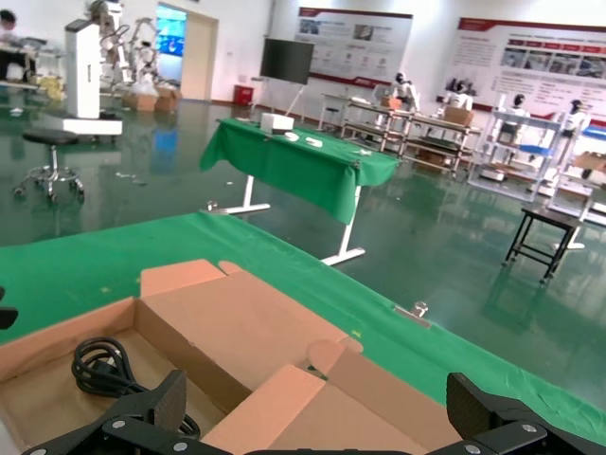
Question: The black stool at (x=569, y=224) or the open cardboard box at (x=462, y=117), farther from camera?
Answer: open cardboard box

